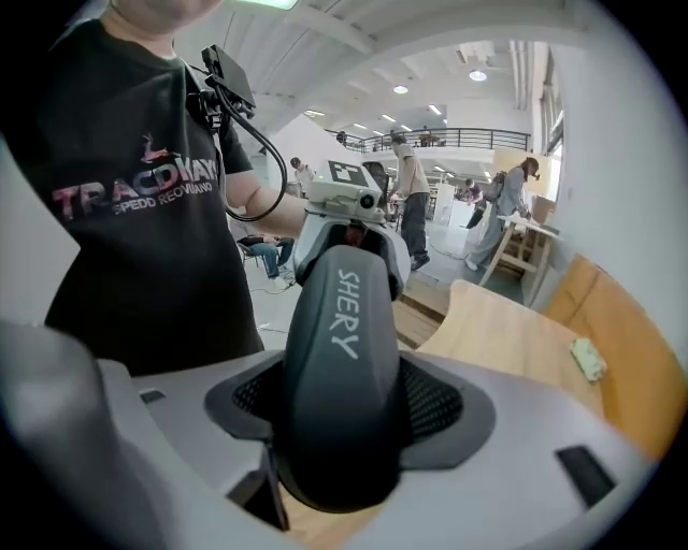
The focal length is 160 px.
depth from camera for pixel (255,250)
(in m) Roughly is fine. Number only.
1.64
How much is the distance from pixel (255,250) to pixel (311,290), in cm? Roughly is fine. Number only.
183
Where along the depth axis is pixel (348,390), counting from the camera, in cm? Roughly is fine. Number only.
7
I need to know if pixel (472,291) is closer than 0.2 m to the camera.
no
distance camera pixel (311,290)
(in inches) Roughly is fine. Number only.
4
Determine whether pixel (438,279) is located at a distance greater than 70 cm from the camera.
yes
